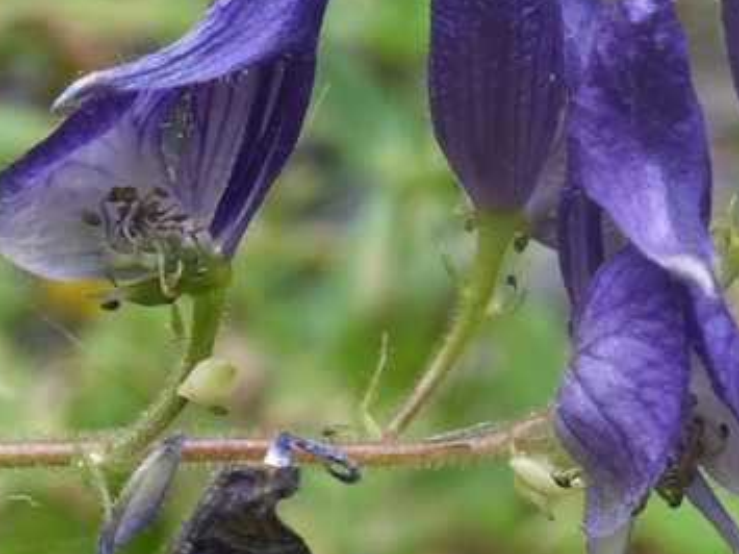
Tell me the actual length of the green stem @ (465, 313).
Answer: Roughly 1.5cm
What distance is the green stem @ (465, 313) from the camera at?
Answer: Roughly 15.3cm
